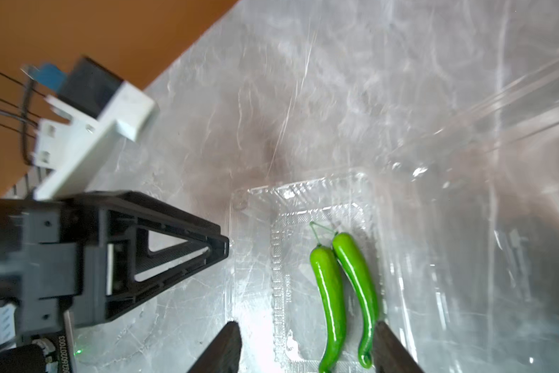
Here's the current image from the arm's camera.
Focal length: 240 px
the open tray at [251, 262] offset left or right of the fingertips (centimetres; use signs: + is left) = 6
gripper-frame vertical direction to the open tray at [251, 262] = down
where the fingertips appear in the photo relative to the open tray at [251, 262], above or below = below
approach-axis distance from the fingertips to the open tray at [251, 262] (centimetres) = 14
